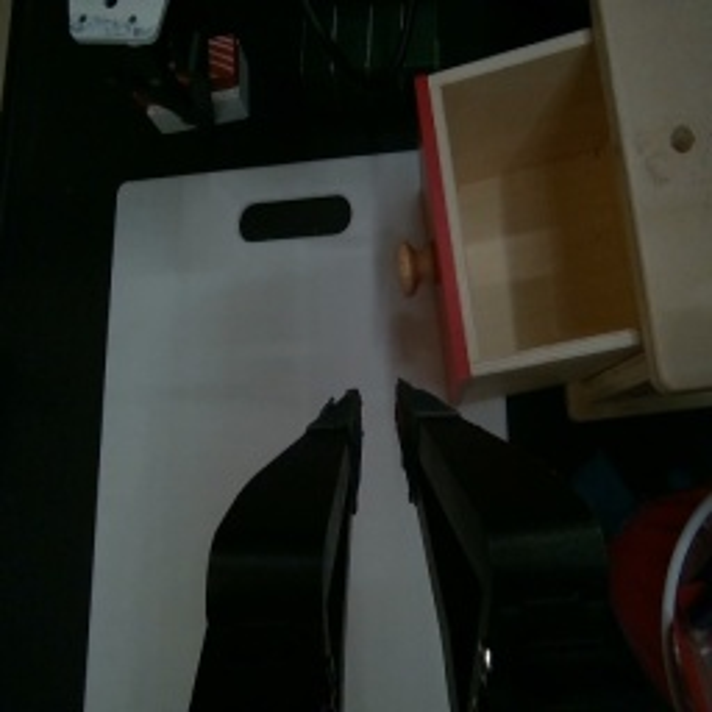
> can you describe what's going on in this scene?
a dark gripper reaches in over a pale board with a handle slot, lying on a dark surface. to the right there's a light wooden cabinet with its red-fronted drawer pulled open, and a red container sits near the bottom right corner. the lighting is pretty dim.
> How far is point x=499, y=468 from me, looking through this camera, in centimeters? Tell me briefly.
Maybe 8.9 cm.
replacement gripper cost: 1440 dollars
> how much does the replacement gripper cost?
it costs 1440 dollars.
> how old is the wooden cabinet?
can't tell from the photo
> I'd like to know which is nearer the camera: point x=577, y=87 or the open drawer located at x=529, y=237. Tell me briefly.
The closer one is point x=577, y=87.
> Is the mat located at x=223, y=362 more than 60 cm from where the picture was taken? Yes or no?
no
